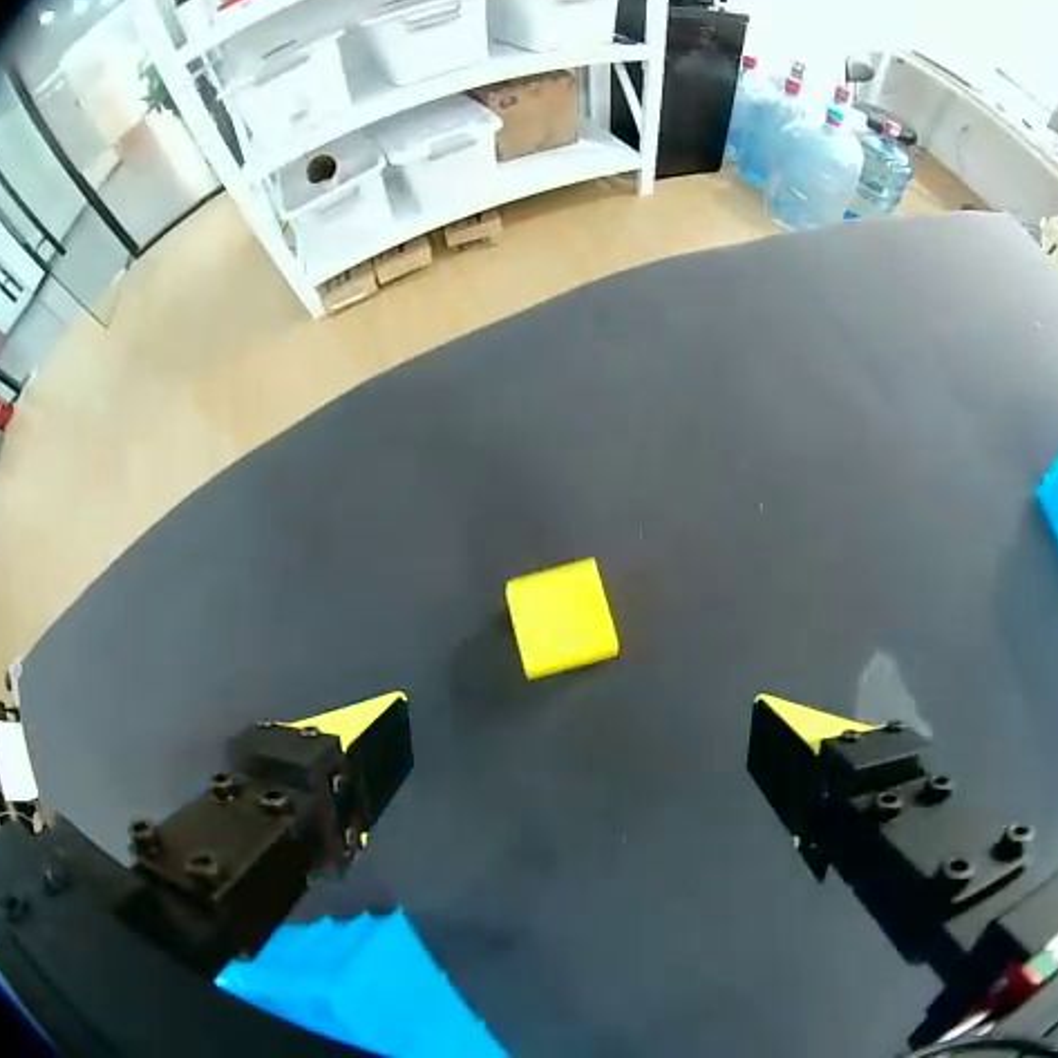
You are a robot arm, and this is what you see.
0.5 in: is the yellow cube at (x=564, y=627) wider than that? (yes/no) Yes
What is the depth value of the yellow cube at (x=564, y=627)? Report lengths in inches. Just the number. 5.7
